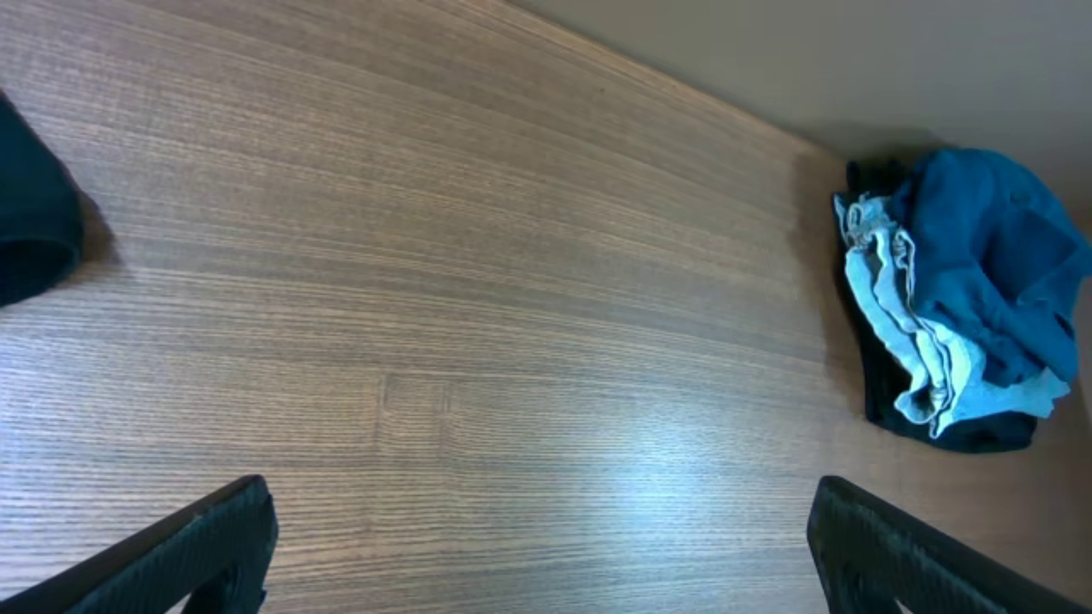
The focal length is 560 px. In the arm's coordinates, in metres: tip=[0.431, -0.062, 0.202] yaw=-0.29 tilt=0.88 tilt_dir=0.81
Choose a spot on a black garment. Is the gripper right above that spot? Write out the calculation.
Black garment: pixel (40, 198)
Where the gripper would land: (339, 485)
Gap right in the picture ~ -0.137 m
Gap up in the picture ~ 0.115 m
Picture right, in the arm's axes = (cos(yaw), sin(yaw)) = (cos(-0.29), sin(-0.29)) = (0.958, -0.286)
Picture up, in the arm's axes = (-sin(yaw), cos(yaw)) = (0.286, 0.958)
Move = gap right * picture right + gap up * picture up = -0.137 * (0.958, -0.286) + 0.115 * (0.286, 0.958) = (-0.098, 0.149) m
Goal = tip + move = (0.431, -0.062) + (-0.098, 0.149) = (0.333, 0.087) m
Length of the move = sqrt((-0.098)**2 + 0.149**2) = 0.178 m
Lined up (within 0.02 m)? 0.178 >= 0.02, so no
